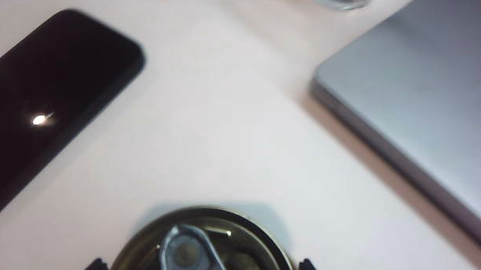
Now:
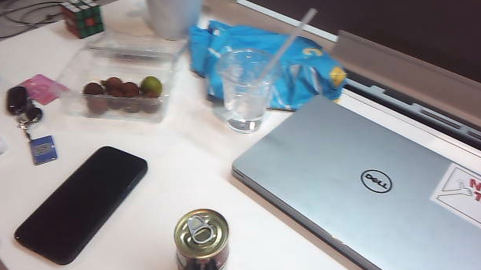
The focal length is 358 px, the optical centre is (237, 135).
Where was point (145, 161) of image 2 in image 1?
[140, 48]
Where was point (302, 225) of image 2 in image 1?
[455, 227]
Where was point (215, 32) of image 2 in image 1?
out of view
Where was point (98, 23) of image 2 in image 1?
out of view
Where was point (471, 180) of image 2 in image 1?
out of view
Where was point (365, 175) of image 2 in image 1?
out of view
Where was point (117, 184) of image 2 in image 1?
[77, 89]
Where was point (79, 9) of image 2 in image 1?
out of view
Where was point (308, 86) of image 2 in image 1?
out of view
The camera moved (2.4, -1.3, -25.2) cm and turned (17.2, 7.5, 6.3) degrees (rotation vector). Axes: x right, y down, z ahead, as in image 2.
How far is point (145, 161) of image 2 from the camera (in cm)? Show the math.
Match in image 1: (140, 48)
Lens distortion: small
Corrected for the turn = (140, 48) rotated by (-17.2, -7.5, -6.3) degrees = (87, 170)
Parallax in x = 87 - 145 = -58 px
Pixels from centre = 87 - 237 = -150 px
Depth = (focal length · move right - pixels from centre · move ahead) / parallax = (358 · 2.4 - (-150) · (-25.2)) / (-58) = (859.2 - 3780) / (-58) = -2920.8 / (-58) = 50.4 cm
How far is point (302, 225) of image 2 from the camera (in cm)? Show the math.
Match in image 1: (455, 227)
Lens distortion: small
Corrected for the turn = (455, 227) rotated by (-17.2, -7.5, -6.3) degrees = (431, 318)
Parallax in x = 431 - 302 = 129 px
Pixels from centre = 431 - 237 = 194 px
Depth = (focal length · move right - pixels from centre · move ahead) / parallax = (358 · 2.4 - 194 · (-25.2)) / 129 = (859.2 - (-4888.8)) / 129 = 5748 / 129 = 44.6 cm
